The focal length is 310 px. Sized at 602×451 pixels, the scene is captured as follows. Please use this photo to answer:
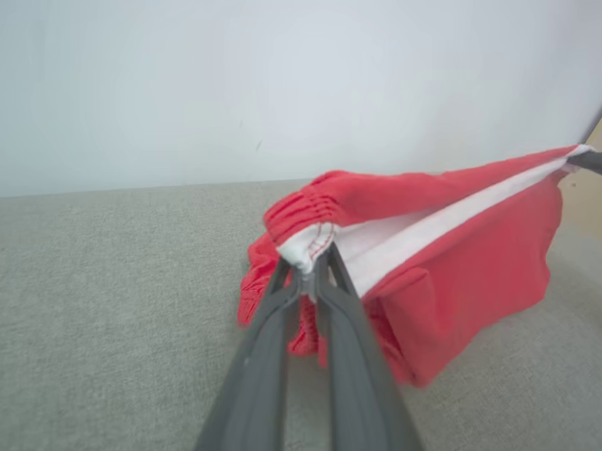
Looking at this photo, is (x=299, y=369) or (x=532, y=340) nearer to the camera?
(x=299, y=369)

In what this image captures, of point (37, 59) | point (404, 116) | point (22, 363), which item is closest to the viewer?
point (22, 363)

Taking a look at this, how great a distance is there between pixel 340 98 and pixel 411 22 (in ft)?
0.603

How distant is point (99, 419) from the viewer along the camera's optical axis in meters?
0.147

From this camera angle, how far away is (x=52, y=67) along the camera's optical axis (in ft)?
1.161

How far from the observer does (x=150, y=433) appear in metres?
0.146

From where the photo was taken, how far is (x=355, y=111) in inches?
22.78

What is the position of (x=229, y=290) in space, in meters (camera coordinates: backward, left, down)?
(-0.235, 0.055, 0.052)

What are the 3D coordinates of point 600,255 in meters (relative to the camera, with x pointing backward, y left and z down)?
(-0.454, -0.480, 0.048)

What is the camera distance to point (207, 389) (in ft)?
0.555

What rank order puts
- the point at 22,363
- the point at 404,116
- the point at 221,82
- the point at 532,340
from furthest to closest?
the point at 404,116 > the point at 221,82 > the point at 532,340 > the point at 22,363

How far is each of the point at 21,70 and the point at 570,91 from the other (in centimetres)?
127.2

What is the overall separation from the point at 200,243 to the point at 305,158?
1.144ft

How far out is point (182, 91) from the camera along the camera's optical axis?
43.2 cm

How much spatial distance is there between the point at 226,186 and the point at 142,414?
0.292 m

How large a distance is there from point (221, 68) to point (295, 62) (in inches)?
4.68

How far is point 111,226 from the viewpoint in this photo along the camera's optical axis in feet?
0.928

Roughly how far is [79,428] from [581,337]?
0.415 m

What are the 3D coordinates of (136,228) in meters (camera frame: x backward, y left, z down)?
(-0.285, 0.155, 0.004)

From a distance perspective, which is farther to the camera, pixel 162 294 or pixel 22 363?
pixel 162 294

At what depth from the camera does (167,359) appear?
0.180 metres

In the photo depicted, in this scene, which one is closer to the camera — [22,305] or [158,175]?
[22,305]

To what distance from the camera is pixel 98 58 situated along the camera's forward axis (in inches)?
14.61
